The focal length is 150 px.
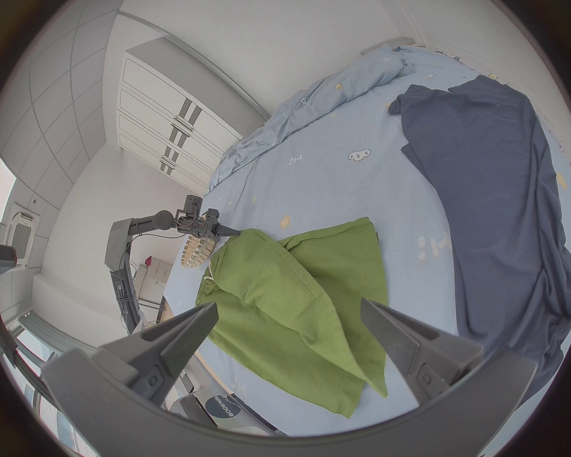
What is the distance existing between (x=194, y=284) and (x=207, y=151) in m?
1.49

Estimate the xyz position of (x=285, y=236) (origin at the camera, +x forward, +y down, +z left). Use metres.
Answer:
(0.355, 0.018, -0.001)

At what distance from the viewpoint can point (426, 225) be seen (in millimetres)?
169

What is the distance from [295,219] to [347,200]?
126 mm

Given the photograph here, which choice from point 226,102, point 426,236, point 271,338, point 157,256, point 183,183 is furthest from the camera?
point 157,256

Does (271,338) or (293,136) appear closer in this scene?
(271,338)

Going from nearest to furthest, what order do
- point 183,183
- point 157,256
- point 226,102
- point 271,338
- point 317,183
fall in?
1. point 271,338
2. point 317,183
3. point 226,102
4. point 183,183
5. point 157,256

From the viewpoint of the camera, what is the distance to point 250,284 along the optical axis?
0.939 ft

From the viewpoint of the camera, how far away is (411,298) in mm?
149

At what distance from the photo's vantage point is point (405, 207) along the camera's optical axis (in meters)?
0.20

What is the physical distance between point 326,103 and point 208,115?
1.16 m

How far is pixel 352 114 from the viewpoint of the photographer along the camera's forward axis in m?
0.40

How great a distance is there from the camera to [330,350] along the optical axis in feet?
0.49

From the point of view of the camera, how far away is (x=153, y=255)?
250.1 centimetres

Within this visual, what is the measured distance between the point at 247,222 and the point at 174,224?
0.24 m

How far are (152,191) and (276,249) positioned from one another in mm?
2944

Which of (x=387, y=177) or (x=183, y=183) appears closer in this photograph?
(x=387, y=177)

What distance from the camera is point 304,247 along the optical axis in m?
0.27

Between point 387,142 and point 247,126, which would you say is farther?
point 247,126

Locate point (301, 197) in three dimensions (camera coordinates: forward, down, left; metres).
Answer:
(0.381, -0.080, -0.042)

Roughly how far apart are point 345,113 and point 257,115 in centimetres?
144.6

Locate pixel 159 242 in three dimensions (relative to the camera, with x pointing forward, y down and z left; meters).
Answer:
(2.619, 0.266, 2.577)

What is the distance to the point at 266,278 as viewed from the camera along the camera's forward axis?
256 mm
